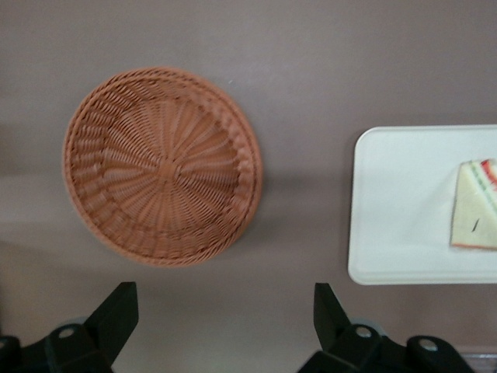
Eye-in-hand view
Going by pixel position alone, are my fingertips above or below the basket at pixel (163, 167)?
below

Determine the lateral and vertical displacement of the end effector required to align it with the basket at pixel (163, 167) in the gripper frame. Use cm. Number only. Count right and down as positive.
[-12.4, -3.6]

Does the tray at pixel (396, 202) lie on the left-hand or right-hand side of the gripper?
right

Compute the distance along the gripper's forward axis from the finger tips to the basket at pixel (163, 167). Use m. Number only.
0.324

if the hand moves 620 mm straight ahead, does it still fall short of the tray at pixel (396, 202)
no

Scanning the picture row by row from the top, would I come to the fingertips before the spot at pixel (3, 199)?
no

